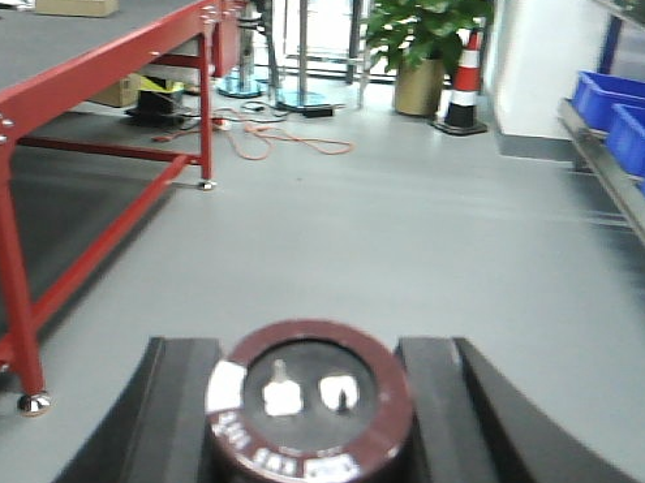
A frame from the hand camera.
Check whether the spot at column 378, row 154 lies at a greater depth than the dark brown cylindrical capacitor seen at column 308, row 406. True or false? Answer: True.
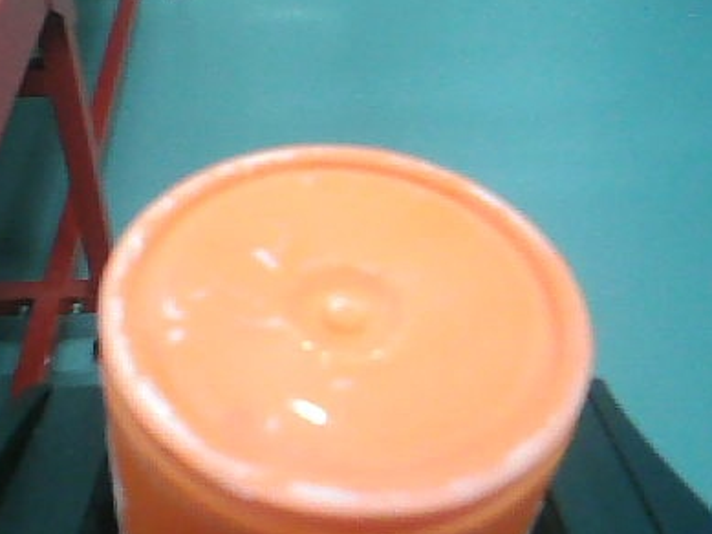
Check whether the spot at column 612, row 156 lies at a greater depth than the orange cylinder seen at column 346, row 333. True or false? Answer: True.
